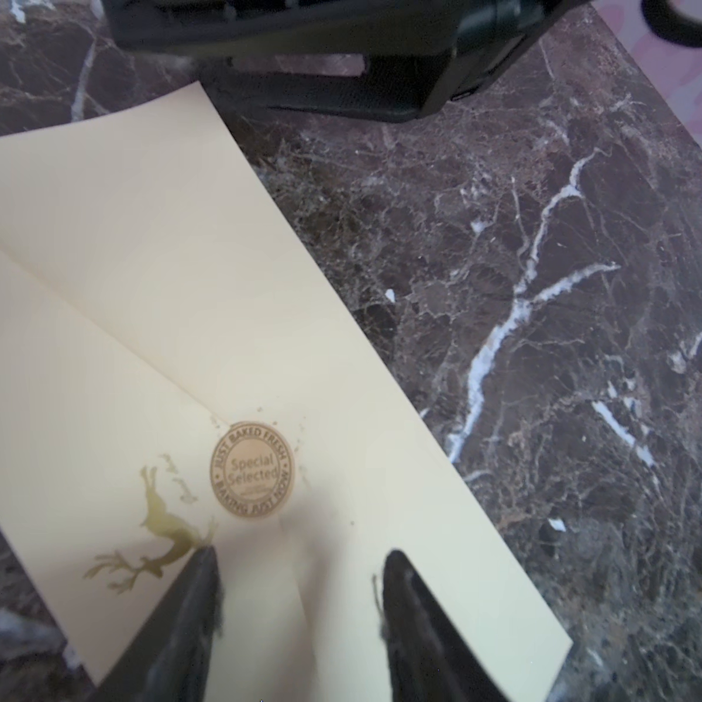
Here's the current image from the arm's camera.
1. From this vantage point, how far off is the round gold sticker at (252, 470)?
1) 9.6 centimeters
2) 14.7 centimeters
1
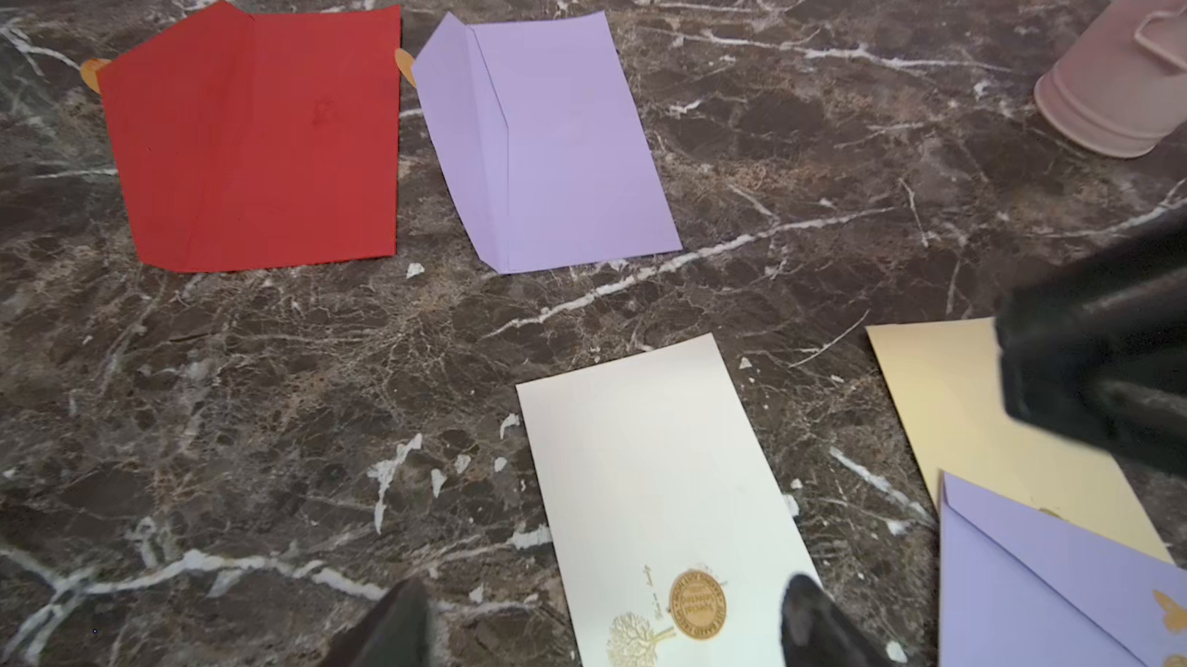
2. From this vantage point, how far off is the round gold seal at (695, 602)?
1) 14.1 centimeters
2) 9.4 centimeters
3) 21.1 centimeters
3
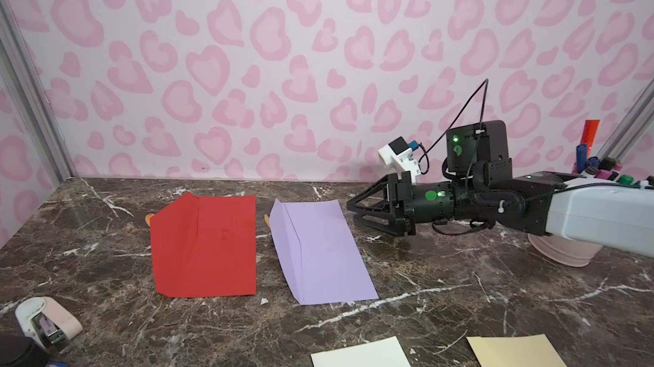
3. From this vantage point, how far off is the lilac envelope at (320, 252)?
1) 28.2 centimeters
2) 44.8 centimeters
2
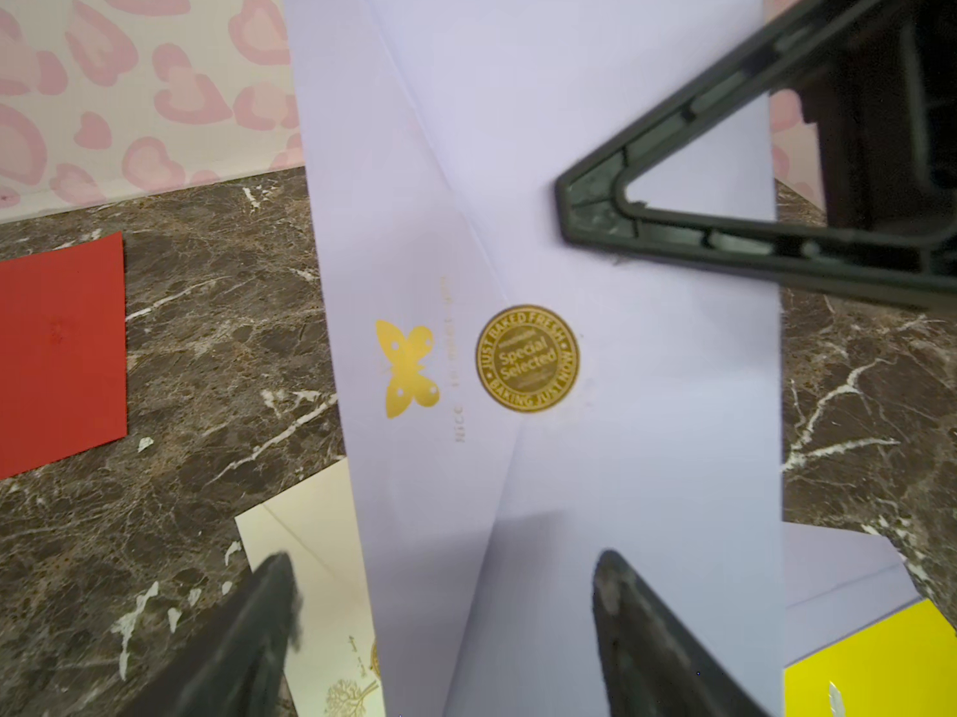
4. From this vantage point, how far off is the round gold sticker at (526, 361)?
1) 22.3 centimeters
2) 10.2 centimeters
2
